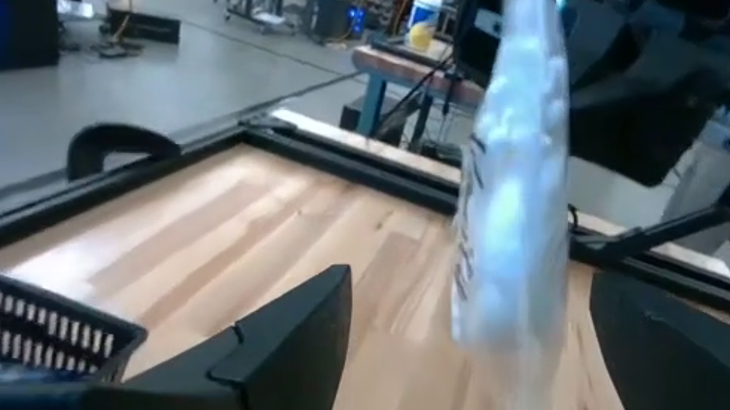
The basket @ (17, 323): still ahead of the fingertips after they advance 20 cm in the direction they face? Reply YES or NO. NO
Find the gripper displacement, left-right and up-down in the camera view, that aligns it with the basket. No need to be exact. It needs 24 cm to the left and 9 cm down.
depth from camera for the white plastic-wrapped packet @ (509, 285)
No need to be exact. Depth: 11 cm.
